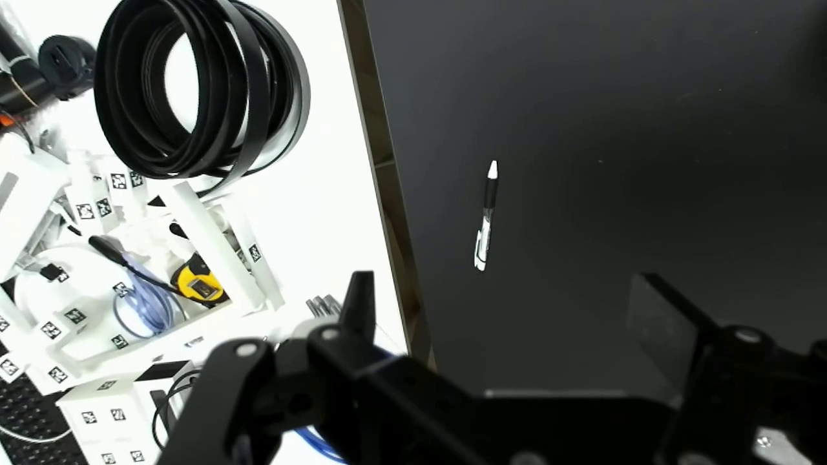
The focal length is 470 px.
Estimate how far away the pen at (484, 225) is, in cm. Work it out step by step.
Actual span ≈ 13.2 cm
Edge pixels: (478, 270), (494, 160)
Apparent span = sqrt((494 - 478)^2 + (270 - 160)^2) = 111 px
Depth = focal length * actual span / apparent span = 470 * 13.2 / 111 = 55.9 cm
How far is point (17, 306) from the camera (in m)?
0.66
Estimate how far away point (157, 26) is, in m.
0.52
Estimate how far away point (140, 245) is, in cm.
60.5
